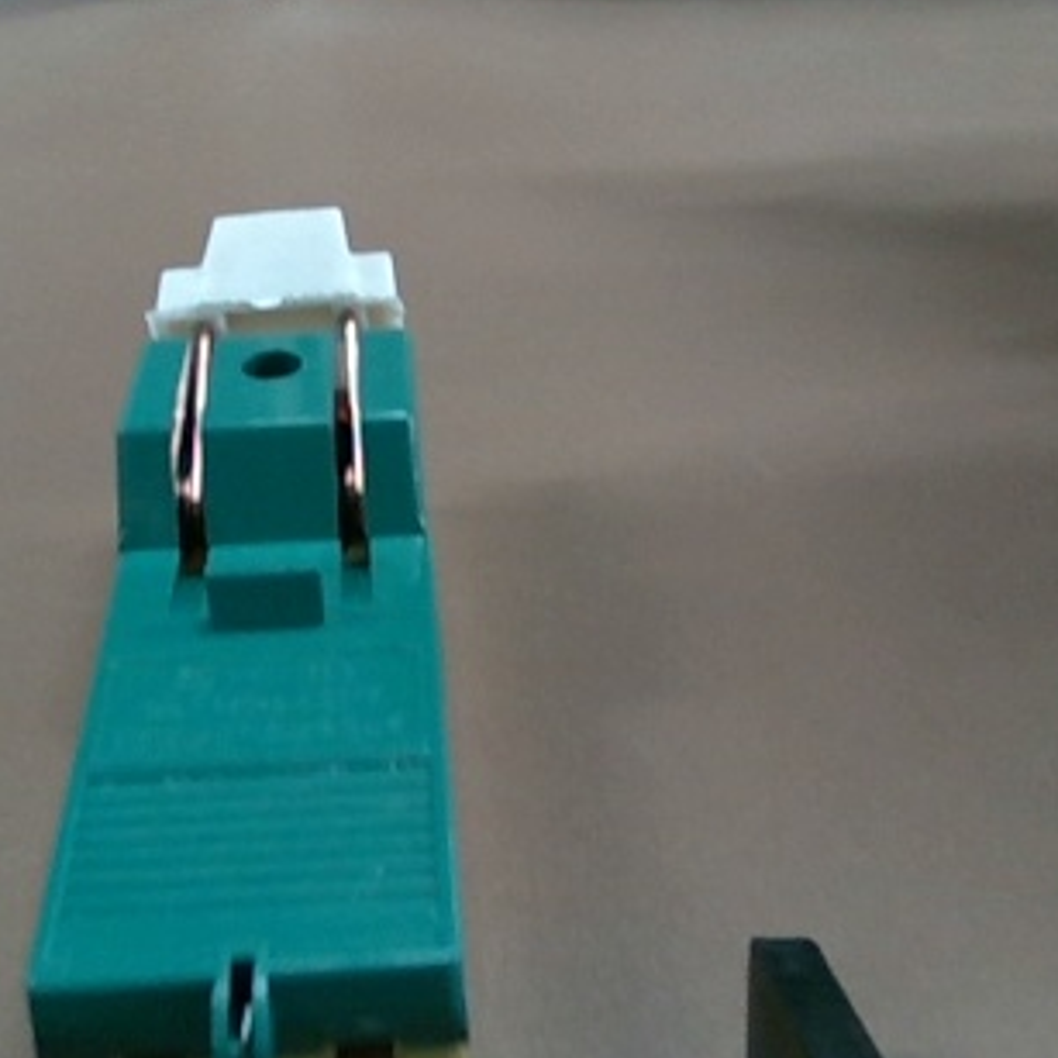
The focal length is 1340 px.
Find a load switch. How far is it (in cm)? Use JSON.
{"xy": [260, 728], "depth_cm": 14.9}
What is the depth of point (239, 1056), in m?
0.122
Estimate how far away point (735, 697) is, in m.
0.196
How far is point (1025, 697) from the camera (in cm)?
19.4
